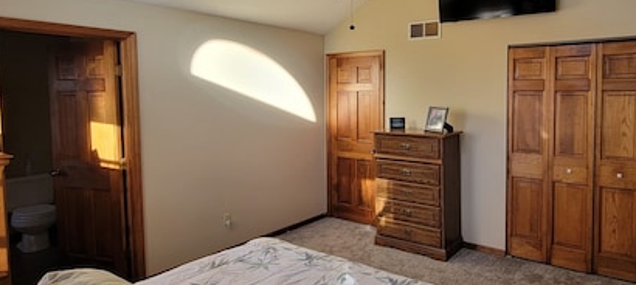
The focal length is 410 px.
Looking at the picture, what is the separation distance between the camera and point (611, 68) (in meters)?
2.89

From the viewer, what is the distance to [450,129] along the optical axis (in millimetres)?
3666

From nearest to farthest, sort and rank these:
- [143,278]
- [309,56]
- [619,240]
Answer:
[619,240], [143,278], [309,56]

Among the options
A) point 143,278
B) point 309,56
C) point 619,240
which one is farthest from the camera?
point 309,56

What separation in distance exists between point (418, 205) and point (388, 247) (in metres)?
0.56

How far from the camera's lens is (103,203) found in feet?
12.2

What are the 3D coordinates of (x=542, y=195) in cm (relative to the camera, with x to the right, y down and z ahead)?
(198, 48, 336)

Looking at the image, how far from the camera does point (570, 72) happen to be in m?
3.09

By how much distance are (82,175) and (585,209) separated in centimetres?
423

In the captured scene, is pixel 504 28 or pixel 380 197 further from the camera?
pixel 380 197

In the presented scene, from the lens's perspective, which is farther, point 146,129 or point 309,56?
point 309,56

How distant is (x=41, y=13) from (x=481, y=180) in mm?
3635

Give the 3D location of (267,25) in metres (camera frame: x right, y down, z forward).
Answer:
(-0.49, -1.22, 4.29)

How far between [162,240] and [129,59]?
149cm

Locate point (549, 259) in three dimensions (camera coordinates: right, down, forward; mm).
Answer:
(2027, 1024, 3348)

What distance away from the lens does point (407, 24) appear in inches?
158

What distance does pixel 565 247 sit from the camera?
3.27 m

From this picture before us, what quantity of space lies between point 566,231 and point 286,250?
8.05 feet

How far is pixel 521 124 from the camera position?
134 inches

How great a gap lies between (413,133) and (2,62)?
166 inches

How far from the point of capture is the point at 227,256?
2376mm

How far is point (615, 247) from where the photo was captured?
9.91ft
